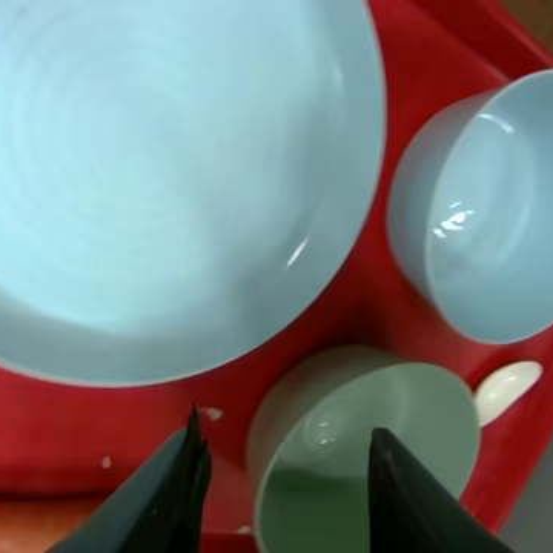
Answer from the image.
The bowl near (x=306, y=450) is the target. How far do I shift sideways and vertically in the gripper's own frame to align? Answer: 0.4 inches to the right, 5.0 inches down
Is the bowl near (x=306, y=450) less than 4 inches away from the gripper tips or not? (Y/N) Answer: N
